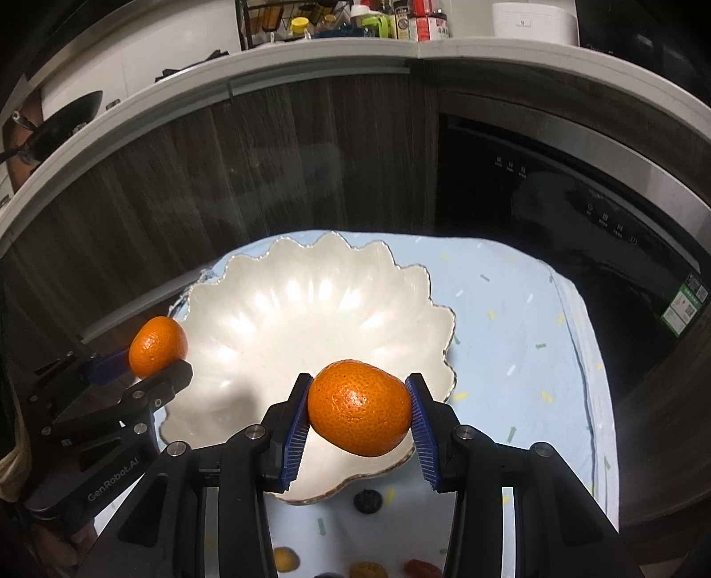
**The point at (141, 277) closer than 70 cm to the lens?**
yes

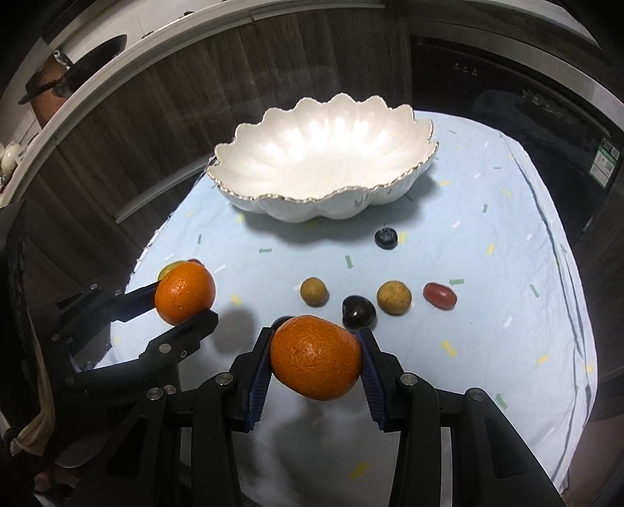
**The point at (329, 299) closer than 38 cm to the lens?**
yes

